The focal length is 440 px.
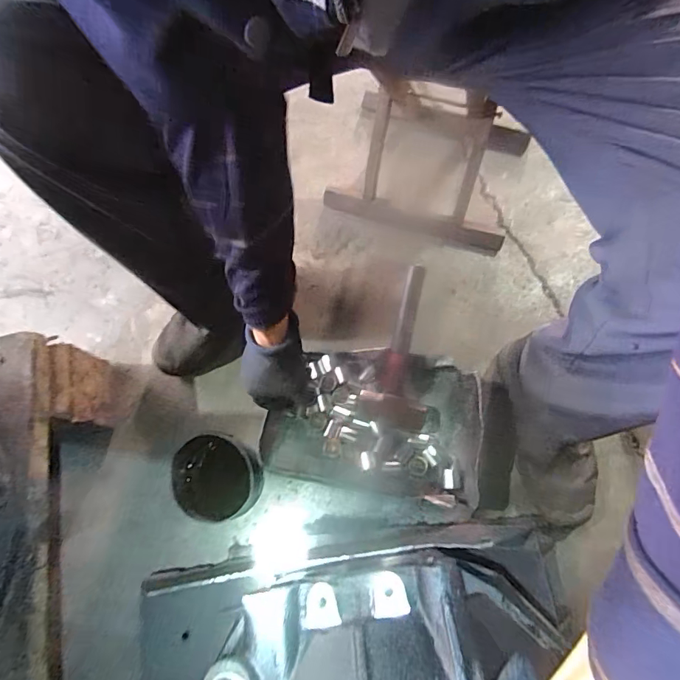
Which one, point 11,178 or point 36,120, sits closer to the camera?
point 36,120

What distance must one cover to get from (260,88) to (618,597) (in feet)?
1.28

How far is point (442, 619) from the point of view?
0.995 feet

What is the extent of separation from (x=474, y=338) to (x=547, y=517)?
11.08 inches

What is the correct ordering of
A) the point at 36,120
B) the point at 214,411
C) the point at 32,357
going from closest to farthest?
the point at 36,120, the point at 32,357, the point at 214,411

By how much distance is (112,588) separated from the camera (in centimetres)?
62.7

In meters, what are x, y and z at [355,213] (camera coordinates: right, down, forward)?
(0.028, -0.222, 0.780)

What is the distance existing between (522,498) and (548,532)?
5.2 cm

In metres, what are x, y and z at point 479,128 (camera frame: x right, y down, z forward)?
(0.211, -0.319, 0.669)

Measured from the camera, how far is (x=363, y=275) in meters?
0.76

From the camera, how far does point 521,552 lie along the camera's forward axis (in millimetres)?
533

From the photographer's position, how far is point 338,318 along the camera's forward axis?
2.452 ft

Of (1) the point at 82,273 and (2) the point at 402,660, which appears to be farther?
(1) the point at 82,273

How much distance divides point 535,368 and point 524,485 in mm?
203

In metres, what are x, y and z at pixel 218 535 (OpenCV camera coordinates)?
(-0.177, 0.285, 0.646)

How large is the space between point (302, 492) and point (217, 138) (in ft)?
1.64

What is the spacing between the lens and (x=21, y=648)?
0.46 meters

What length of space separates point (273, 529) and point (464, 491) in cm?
27.5

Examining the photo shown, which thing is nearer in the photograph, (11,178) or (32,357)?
(32,357)

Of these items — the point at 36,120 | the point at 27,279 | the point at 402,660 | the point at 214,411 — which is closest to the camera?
the point at 402,660

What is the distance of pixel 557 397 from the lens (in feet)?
1.65

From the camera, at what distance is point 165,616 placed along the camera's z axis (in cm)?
53.5

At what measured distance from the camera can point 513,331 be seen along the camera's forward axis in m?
0.72
